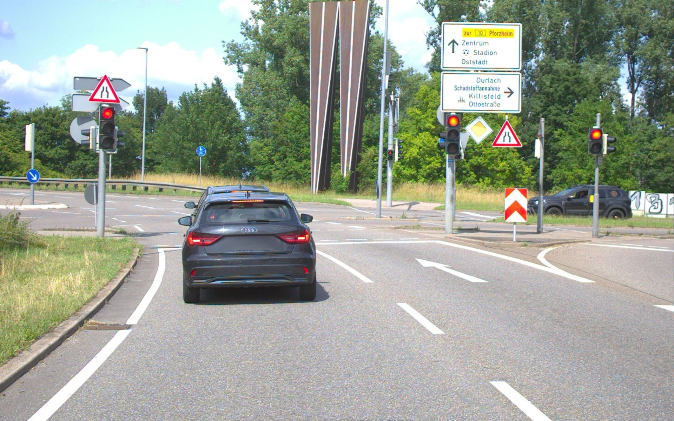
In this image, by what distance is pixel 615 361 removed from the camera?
10715 millimetres

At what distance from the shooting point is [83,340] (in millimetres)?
11908

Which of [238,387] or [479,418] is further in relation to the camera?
[238,387]

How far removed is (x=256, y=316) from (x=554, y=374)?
4.98 m

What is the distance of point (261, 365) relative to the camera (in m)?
10.2

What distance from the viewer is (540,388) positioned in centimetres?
917

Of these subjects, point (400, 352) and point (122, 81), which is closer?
point (400, 352)

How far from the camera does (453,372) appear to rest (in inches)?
386

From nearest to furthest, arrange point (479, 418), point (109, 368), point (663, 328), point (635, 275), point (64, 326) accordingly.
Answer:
point (479, 418) → point (109, 368) → point (64, 326) → point (663, 328) → point (635, 275)

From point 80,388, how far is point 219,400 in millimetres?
1232

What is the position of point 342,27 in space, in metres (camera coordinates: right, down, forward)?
(0.45, -10.92, 74.18)

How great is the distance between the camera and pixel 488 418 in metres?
7.83

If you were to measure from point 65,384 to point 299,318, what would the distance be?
493cm

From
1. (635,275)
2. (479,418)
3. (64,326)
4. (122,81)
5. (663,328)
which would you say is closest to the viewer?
(479,418)

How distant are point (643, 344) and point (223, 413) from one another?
16.9 feet

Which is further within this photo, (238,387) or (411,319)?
(411,319)

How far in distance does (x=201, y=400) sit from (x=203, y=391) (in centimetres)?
57

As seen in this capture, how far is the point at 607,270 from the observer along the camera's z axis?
20.8m

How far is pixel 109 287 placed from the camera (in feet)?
53.8

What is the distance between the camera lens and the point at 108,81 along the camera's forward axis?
102 feet

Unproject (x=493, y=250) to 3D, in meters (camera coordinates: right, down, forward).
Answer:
(3.35, 0.94, 25.39)

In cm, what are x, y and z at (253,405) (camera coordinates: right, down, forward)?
(-57, 139, 844)

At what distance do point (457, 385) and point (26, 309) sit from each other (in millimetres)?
5616
